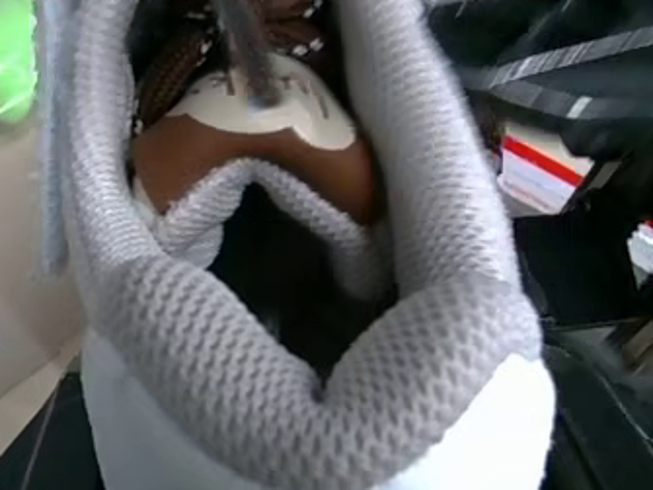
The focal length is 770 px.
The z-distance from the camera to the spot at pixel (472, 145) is 7 cm.
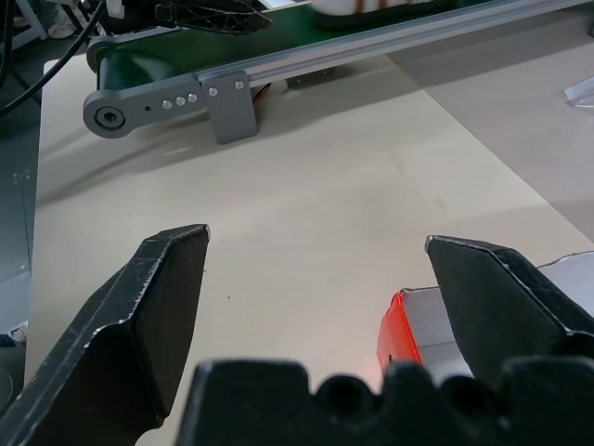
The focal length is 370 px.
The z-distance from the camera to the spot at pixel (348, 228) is 27 cm.
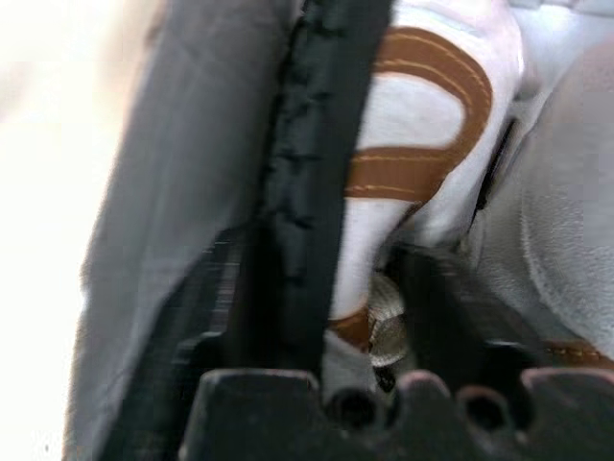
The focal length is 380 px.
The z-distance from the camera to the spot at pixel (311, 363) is 7 cm.
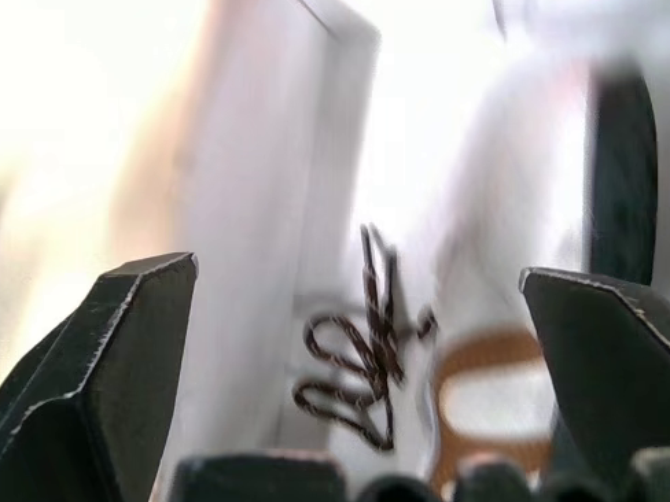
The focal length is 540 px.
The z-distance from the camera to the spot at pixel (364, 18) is 21 cm.
